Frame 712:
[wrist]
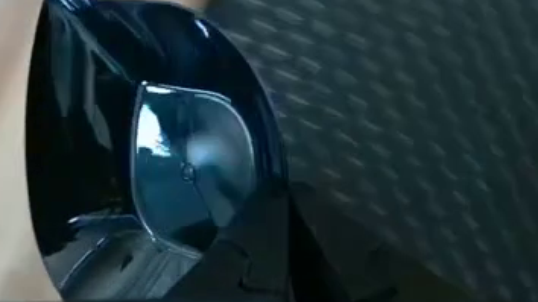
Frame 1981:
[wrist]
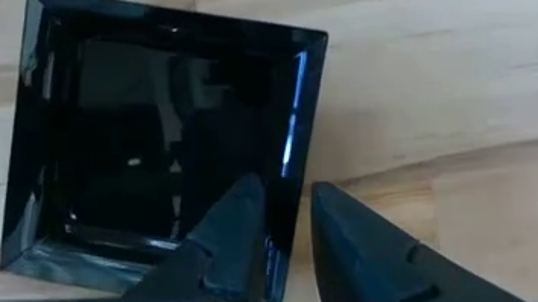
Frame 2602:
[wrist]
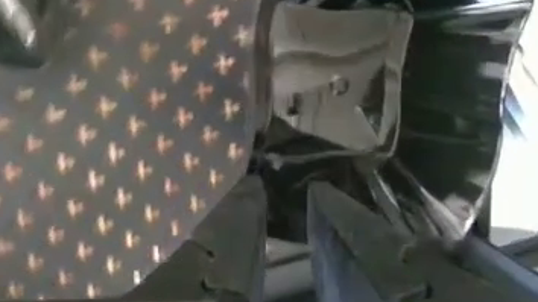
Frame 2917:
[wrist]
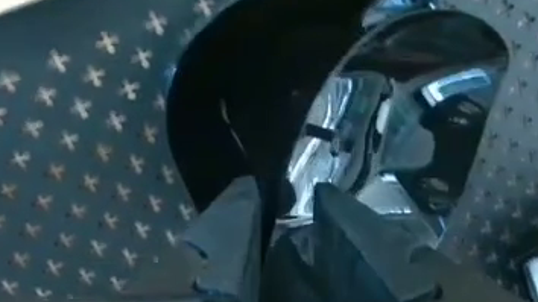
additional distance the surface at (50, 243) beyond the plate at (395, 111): 3.2 cm
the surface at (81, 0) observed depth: 14.1 cm
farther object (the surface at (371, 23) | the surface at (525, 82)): the surface at (525, 82)
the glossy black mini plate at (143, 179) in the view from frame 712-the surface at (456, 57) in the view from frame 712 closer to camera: the glossy black mini plate at (143, 179) in the view from frame 712
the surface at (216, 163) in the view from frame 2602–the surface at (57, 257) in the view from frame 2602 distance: 6.2 cm
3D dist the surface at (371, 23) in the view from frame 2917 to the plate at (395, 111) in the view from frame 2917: 2.4 cm
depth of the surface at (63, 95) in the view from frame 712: 12.5 cm
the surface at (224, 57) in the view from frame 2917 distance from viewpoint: 15.2 cm
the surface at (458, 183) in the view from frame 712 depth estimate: 21.3 cm
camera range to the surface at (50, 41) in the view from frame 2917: 14.3 cm
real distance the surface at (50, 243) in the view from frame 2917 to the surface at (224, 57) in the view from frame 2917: 8.6 cm
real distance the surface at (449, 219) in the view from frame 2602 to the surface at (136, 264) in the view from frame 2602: 11.1 cm
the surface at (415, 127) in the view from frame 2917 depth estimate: 13.5 cm
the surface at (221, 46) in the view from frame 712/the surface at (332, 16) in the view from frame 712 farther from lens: the surface at (332, 16) in the view from frame 712
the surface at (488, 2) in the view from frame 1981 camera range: 11.2 cm
